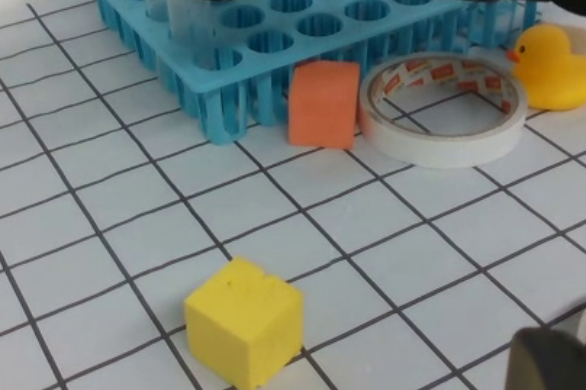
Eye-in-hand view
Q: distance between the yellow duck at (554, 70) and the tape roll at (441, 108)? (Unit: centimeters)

6.5

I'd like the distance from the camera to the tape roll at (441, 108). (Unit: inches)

20.6

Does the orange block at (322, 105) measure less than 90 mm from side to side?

yes

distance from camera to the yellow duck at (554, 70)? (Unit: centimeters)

50.4

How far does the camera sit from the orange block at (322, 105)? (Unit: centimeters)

47.9

